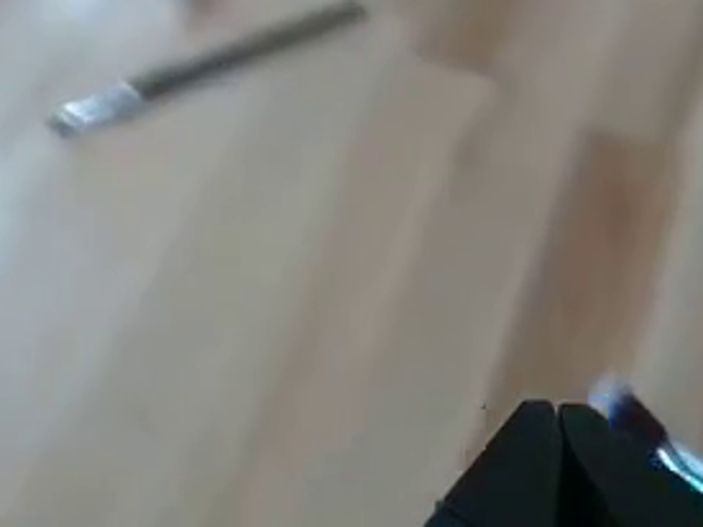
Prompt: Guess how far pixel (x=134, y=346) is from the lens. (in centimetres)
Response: 30.0 centimeters

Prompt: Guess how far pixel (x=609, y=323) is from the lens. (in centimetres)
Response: 27.0 centimeters

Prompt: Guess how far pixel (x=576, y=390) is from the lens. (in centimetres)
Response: 25.9 centimeters

